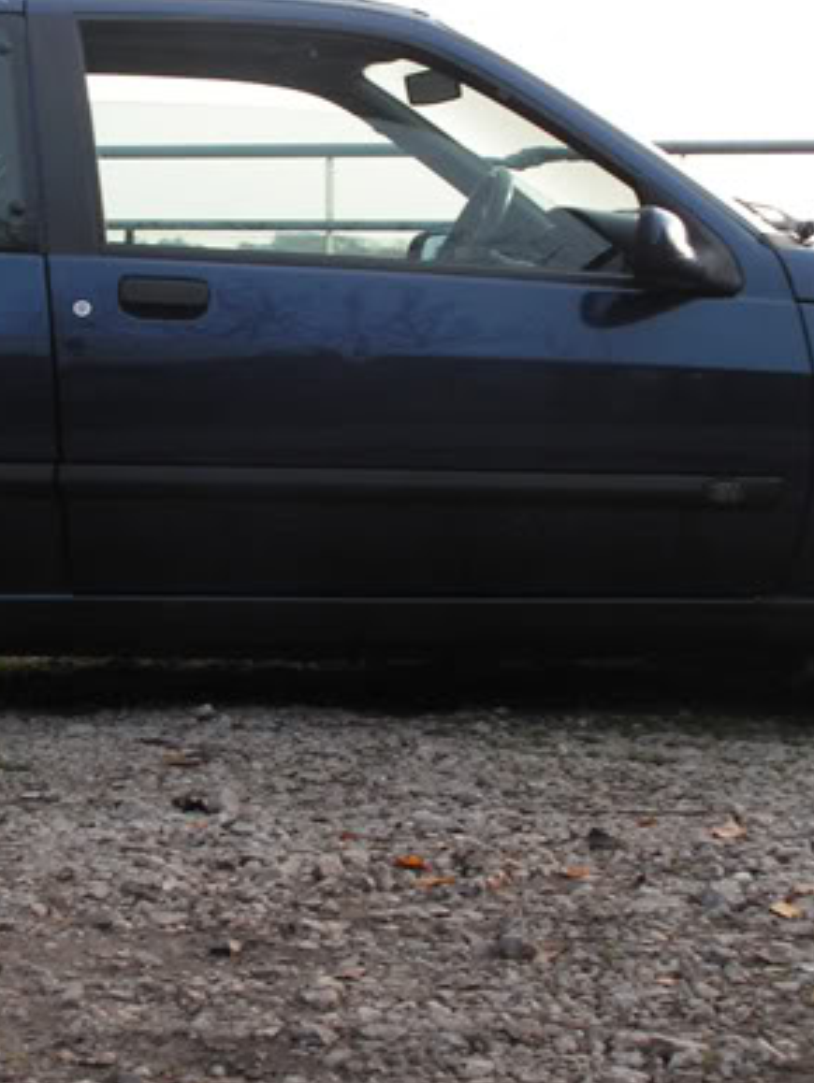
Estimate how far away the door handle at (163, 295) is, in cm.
552.4
